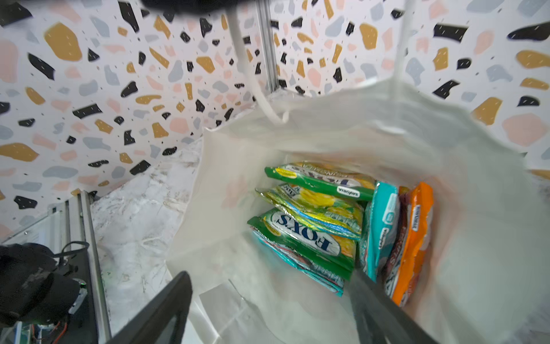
Q1. Is advancing the gripper 300 millimetres too little to take its fingertips up to the green packet at x=318, y=177?
A1. No

Q2. Right or left — which way should the gripper go to back away from the green packet at x=318, y=177?
A2. left

Q3. The orange packet at x=404, y=265 is fixed in place; which horizontal direction should the green packet at x=318, y=177 be shifted to reach it?
A3. right

Q4. As pictured, is the teal packet at x=379, y=234 to the right or the left of the gripper fingers?
A4. right

Q5. Compared to the green packet at x=318, y=177, is the teal packet at x=379, y=234 down or up on screen?
A5. down

